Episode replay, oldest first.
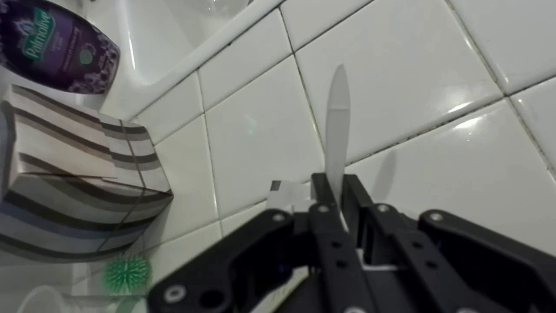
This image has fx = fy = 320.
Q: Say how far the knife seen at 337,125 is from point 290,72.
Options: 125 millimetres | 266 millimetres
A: 125 millimetres
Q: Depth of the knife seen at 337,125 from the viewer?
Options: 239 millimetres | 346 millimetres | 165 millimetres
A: 165 millimetres
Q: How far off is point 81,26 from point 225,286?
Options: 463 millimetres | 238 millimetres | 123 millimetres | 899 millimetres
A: 463 millimetres
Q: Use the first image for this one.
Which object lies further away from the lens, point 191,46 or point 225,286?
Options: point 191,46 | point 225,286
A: point 191,46
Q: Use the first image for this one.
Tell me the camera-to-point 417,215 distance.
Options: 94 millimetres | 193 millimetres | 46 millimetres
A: 193 millimetres
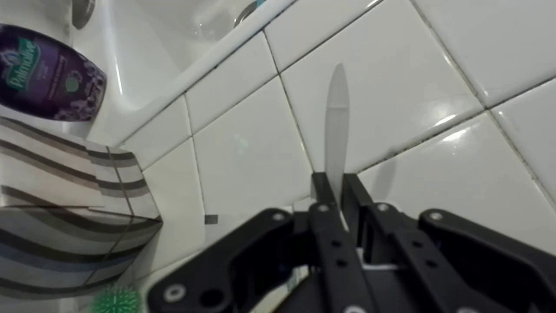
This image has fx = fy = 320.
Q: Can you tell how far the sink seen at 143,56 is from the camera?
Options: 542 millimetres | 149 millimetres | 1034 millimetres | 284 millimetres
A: 542 millimetres
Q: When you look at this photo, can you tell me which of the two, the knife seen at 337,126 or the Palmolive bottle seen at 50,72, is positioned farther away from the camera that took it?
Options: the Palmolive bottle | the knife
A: the Palmolive bottle
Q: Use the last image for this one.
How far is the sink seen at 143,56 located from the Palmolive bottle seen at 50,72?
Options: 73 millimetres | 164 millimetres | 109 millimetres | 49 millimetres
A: 164 millimetres
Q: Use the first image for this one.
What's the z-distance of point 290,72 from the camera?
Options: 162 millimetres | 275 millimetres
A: 275 millimetres
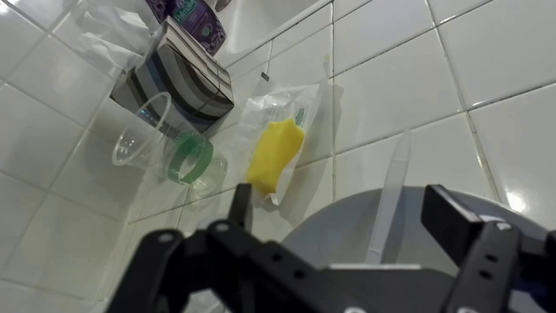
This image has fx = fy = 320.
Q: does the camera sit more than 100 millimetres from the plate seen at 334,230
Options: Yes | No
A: Yes
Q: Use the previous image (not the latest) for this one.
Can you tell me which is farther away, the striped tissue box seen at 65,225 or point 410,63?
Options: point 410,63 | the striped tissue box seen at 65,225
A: the striped tissue box seen at 65,225
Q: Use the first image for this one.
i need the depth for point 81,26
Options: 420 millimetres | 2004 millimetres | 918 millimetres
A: 420 millimetres
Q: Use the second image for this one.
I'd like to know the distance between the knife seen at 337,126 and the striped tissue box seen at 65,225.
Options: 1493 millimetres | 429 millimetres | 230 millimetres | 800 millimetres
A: 230 millimetres
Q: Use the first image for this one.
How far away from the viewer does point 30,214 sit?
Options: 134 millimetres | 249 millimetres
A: 249 millimetres
